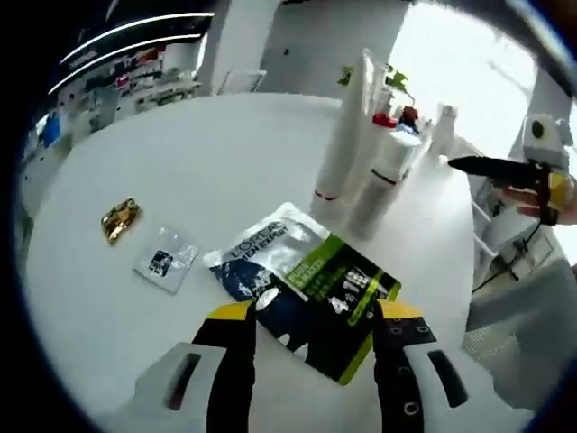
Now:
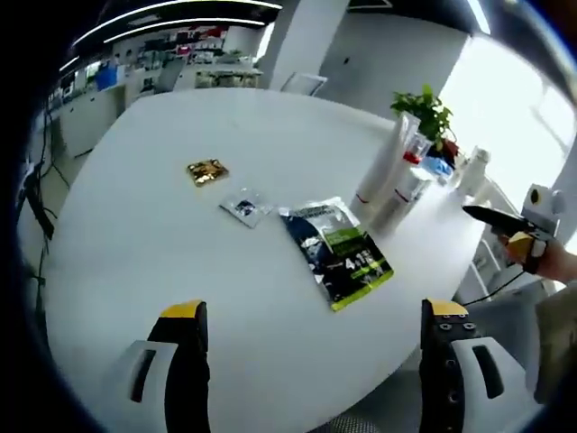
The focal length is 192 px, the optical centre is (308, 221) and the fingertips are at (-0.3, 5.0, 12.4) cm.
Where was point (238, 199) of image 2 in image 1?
[152, 252]
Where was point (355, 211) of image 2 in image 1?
[319, 216]
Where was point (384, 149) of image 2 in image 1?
[345, 117]
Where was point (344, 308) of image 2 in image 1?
[355, 373]
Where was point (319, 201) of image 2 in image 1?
[262, 220]
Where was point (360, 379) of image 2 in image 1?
out of view
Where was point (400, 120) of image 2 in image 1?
[363, 67]
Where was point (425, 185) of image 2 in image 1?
[415, 153]
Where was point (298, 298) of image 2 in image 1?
[282, 394]
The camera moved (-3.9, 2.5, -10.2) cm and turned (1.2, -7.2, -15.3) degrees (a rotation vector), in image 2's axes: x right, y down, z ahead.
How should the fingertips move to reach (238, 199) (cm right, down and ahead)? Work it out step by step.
Match in image 1: (152, 252)
Lens distortion: too large to triangulate
Depth ~ 26.5 cm
Right of the camera ~ -10.2 cm
Down from the camera ~ -3.2 cm
Offset = (right, down, depth) - fingertips = (-10.2, -3.2, 26.5) - (-0.3, 5.0, 12.4) = (-9.9, -8.2, 14.1) cm
Would the fingertips close on that exact spot? no
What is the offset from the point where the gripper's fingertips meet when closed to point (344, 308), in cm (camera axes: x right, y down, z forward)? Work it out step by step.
Match in image 1: (355, 373)
Lens distortion: too large to triangulate
Depth ~ 20.4 cm
Right of the camera ~ 4.3 cm
Down from the camera ~ 10.0 cm
Offset = (right, down, depth) - fingertips = (4.3, 10.0, 20.4) - (-0.3, 5.0, 12.4) = (4.6, 5.0, 8.0) cm
Would the fingertips close on that exact spot? no
